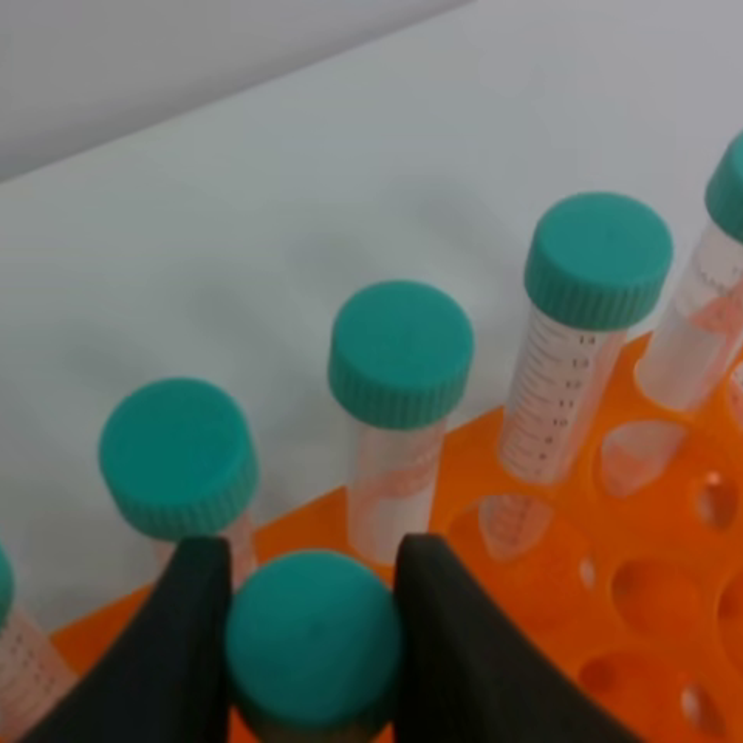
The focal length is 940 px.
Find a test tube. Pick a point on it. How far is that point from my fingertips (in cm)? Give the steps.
Where the fingertips would meet: pixel (314, 606), depth ≈ 12.4 cm
Test tube: pixel (311, 647), depth ≈ 10.3 cm
Ahead = object depth - fingertip depth = 10.3 - 12.4 = -2.1 cm
Right of the fingertips ≈ -0.1 cm
Down from the fingertips ≈ -0.1 cm
Distance = √(ahead² + right² + down²) = √((-2.1)² + (-0.1)² + (-0.1)²) = 2.1 cm
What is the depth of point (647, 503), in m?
0.208
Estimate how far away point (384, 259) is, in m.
0.299
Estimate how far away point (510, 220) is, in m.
0.306
